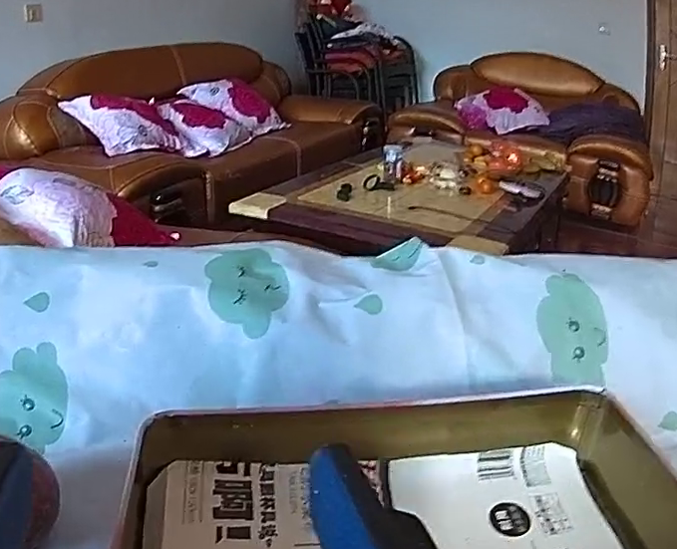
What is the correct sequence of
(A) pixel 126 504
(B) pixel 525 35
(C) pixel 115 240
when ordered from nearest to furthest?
(A) pixel 126 504
(C) pixel 115 240
(B) pixel 525 35

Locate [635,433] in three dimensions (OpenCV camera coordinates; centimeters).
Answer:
(12.5, 6.1, 22.4)

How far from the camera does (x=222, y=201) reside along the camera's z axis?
2389 mm

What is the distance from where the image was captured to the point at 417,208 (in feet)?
5.734

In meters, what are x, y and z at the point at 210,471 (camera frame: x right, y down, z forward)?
(-0.050, 0.081, 0.237)

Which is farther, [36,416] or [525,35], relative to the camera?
[525,35]

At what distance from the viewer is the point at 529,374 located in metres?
0.303

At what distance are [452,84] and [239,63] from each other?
4.666ft

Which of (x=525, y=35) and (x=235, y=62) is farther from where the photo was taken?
(x=525, y=35)

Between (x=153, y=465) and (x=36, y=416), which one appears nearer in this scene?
(x=153, y=465)

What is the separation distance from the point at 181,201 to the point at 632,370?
81.29 inches

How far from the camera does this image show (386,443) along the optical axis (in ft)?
0.822

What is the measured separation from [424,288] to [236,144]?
8.373 ft

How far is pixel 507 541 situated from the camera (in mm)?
227

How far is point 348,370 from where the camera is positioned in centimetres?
29.2

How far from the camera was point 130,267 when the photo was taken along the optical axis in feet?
1.019

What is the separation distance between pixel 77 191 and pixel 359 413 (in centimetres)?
128.8

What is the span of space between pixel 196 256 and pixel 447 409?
0.160 metres

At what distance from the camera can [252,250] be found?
0.346 m

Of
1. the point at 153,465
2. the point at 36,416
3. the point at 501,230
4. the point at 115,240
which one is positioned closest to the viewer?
the point at 153,465

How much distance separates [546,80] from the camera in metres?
3.684

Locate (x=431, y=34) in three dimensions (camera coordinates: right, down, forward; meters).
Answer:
(0.762, -1.744, 4.277)

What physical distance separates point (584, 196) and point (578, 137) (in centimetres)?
35.0
